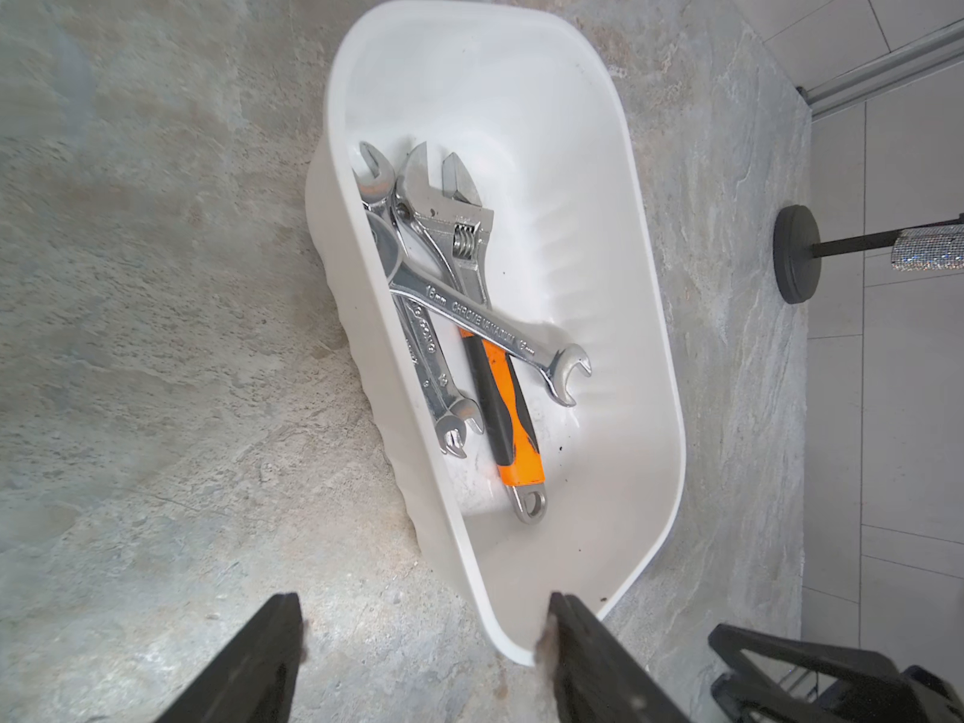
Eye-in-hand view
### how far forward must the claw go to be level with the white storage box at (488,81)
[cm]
16.1 centimeters more.

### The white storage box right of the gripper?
Yes.

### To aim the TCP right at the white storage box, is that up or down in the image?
Direction: up.

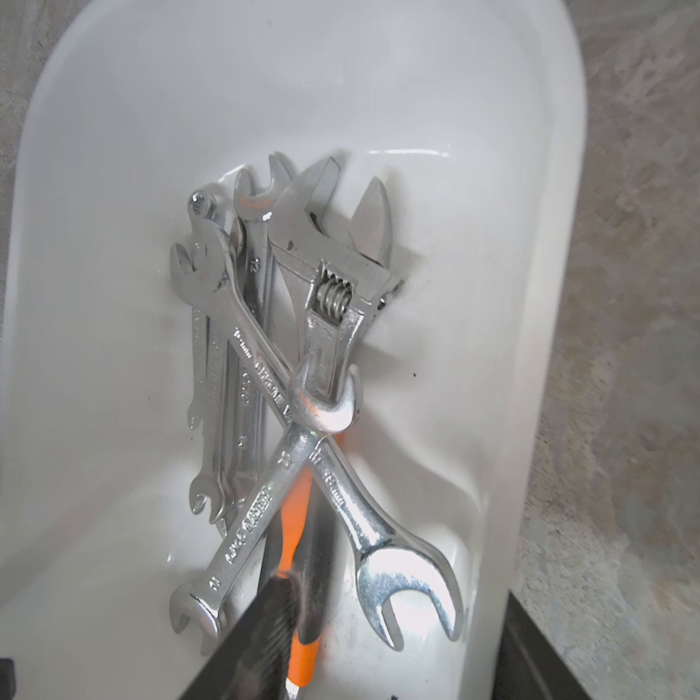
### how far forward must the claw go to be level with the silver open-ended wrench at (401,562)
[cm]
2.7 centimeters more.

